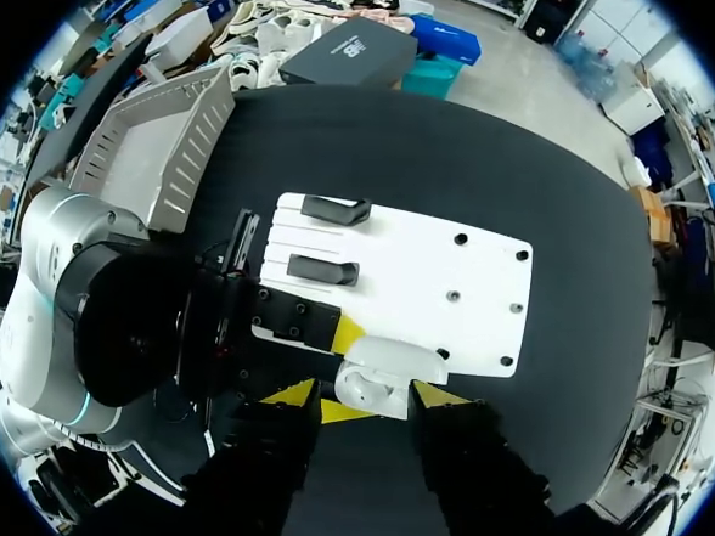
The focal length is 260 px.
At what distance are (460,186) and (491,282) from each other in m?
0.117

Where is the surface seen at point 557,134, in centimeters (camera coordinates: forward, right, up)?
(112.2, 128.3, 91.0)

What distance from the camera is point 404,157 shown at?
28.0 centimetres

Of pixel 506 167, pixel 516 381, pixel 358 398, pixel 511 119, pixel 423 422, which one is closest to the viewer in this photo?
pixel 423 422

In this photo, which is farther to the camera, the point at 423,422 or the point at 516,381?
the point at 516,381

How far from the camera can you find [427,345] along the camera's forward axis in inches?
9.63

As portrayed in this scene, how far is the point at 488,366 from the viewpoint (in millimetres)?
239

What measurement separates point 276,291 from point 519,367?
28.3cm

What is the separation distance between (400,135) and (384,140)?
0.85 inches

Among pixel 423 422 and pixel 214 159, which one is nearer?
pixel 423 422

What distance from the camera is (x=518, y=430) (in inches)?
9.15

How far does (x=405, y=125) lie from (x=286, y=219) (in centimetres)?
18.8

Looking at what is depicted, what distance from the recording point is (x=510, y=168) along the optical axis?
0.276 m

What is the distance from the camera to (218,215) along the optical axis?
0.916 ft

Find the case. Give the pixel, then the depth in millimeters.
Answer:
(378,388), 109 millimeters

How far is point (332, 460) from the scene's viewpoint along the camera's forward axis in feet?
0.781

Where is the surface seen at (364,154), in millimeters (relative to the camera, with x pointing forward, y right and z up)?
(282, 7, 134)

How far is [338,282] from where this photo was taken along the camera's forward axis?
24.0 centimetres
